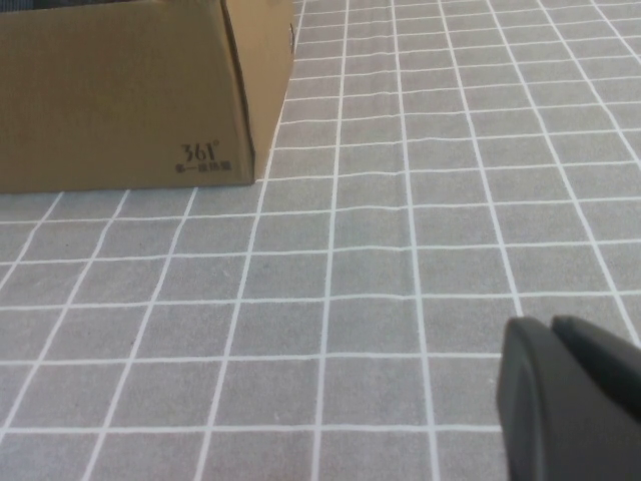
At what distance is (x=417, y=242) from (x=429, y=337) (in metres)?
0.073

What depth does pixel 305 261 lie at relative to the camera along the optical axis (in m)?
0.346

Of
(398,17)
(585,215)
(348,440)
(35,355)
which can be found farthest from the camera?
(398,17)

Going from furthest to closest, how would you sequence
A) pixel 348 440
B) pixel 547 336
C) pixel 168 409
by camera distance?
pixel 168 409
pixel 348 440
pixel 547 336

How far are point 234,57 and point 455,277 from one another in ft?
0.587

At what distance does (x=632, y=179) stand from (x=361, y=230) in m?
0.172

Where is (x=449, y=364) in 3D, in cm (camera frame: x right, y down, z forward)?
(6.4, 5.4, 28.0)

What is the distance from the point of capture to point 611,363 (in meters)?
0.095

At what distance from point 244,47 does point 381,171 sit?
12.0 cm

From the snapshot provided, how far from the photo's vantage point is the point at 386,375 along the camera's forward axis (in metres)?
0.279

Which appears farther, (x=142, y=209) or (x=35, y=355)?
(x=142, y=209)

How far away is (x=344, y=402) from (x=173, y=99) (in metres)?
0.214

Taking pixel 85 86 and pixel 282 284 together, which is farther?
pixel 85 86

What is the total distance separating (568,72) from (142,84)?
33.7 centimetres

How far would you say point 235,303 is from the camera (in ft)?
1.069

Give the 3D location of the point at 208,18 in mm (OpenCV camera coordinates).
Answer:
(-57, -127, 336)

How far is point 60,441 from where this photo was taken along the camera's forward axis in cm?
27.0

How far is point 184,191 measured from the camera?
413 mm

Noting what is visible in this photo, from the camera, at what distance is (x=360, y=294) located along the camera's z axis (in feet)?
1.052

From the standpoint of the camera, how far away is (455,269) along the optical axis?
32.9 centimetres

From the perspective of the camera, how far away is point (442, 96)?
482 millimetres

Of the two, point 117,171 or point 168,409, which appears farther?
point 117,171

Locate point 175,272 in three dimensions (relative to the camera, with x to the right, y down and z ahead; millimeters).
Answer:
(-79, 14, 350)
